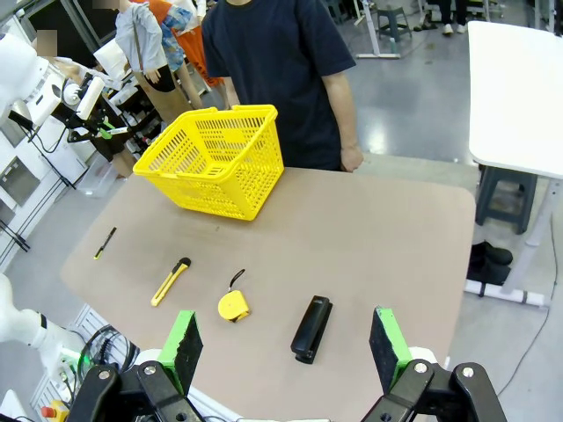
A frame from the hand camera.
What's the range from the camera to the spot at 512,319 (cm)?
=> 114.6cm
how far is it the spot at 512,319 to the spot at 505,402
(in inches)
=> 15.4in
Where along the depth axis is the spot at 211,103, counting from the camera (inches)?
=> 134.4in
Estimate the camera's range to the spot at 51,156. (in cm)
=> 355.8cm
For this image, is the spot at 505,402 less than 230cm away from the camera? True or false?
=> true
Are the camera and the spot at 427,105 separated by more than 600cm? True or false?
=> false
